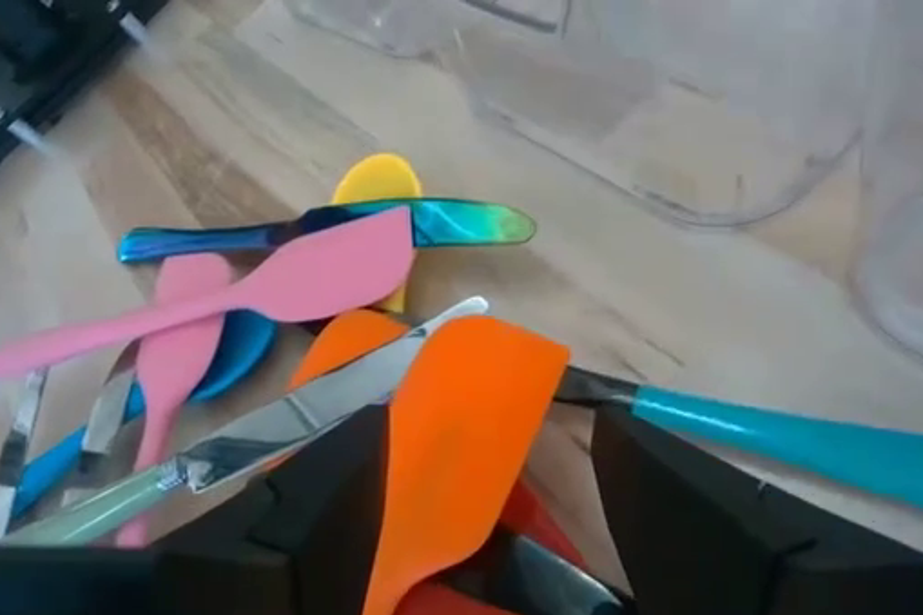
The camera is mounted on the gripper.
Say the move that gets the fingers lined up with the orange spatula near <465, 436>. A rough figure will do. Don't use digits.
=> Left four millimetres, down twenty millimetres.
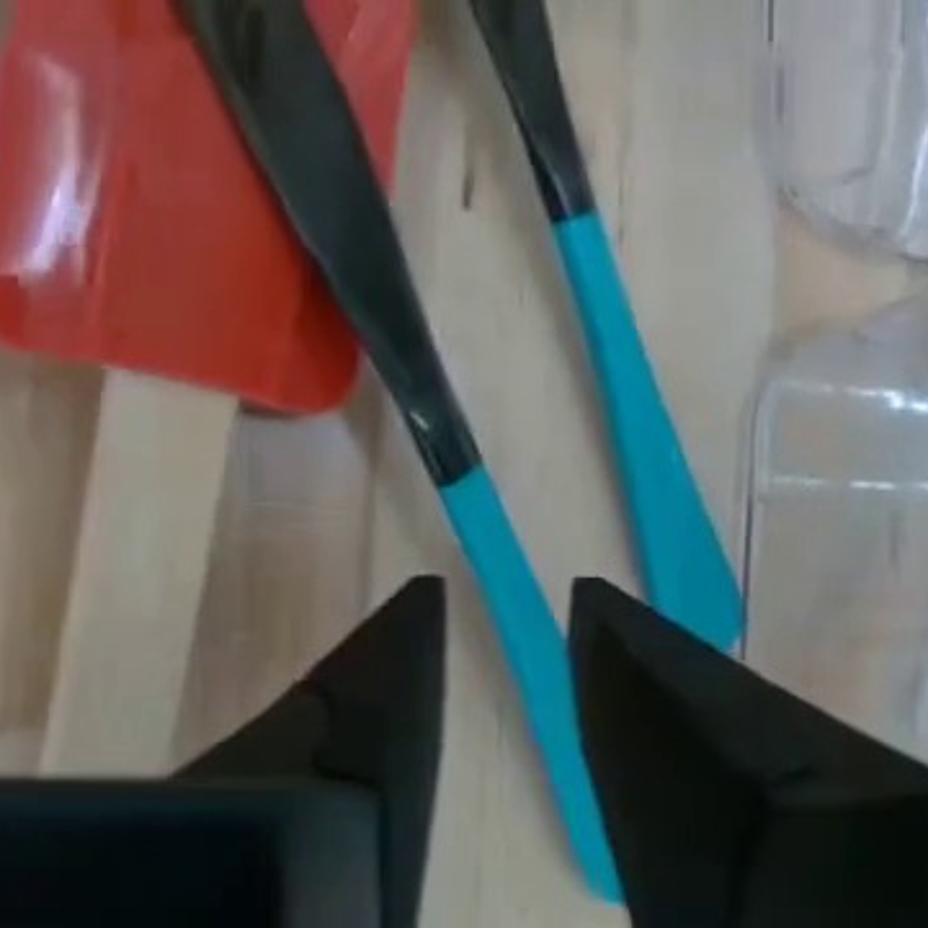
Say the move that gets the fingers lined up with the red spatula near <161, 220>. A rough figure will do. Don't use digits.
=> Left fifty-one millimetres, up forty-six millimetres.
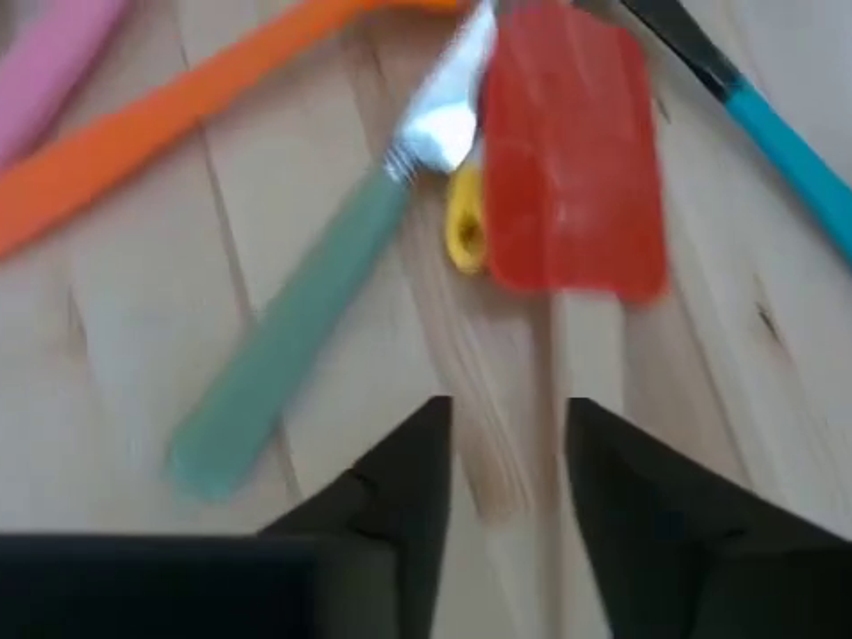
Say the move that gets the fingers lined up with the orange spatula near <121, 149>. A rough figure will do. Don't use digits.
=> Left one hundred two millimetres, up forty-four millimetres.
